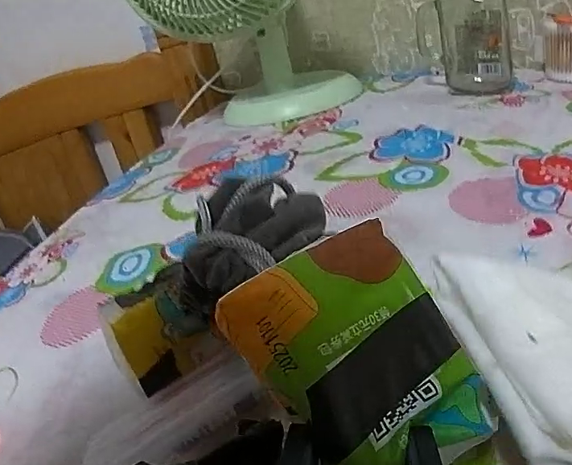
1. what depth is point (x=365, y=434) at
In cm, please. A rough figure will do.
~10 cm.
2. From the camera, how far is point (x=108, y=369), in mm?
~241 mm.
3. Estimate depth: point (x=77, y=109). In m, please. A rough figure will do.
~0.83 m.
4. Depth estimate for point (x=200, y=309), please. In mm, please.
~174 mm.
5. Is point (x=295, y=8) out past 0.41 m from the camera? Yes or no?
Yes.
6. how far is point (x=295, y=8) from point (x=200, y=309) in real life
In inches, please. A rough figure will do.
~24 in.
